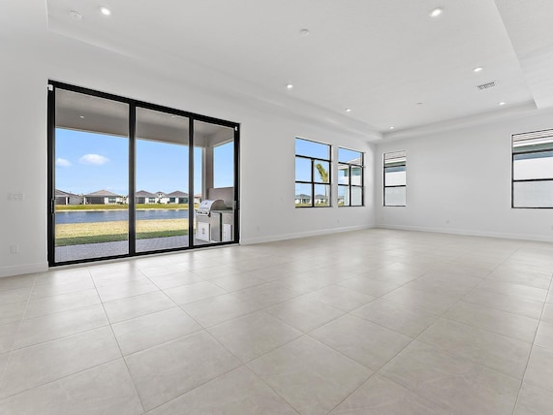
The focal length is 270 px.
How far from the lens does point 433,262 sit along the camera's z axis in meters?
4.66

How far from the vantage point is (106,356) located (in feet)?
5.91

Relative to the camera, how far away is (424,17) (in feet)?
11.8

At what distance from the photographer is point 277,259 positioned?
487 cm

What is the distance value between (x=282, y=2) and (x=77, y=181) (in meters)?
4.95

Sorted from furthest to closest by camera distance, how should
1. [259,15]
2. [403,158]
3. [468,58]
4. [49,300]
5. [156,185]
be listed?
[403,158], [156,185], [468,58], [259,15], [49,300]

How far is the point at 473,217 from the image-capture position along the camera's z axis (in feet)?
27.2

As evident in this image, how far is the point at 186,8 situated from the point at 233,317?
12.1 feet

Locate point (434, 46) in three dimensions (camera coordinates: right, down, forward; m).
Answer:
(2.42, -2.47, 4.25)

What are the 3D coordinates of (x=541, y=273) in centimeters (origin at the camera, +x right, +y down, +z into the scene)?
(376, 94, 397)

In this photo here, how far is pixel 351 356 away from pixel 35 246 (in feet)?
14.9

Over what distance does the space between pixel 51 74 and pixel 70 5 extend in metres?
1.20

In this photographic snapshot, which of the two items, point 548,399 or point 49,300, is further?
point 49,300

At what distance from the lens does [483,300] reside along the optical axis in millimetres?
2897

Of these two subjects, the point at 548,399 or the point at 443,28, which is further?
the point at 443,28

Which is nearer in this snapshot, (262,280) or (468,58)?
(262,280)

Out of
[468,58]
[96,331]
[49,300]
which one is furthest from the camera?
[468,58]

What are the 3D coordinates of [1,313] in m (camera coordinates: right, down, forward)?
(-2.54, 0.98, 2.46)

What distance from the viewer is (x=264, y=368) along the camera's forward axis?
1.68 metres

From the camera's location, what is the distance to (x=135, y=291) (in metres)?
3.12

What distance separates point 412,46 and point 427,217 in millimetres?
6466

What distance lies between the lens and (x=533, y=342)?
203cm

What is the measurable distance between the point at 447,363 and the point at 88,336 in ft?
8.35
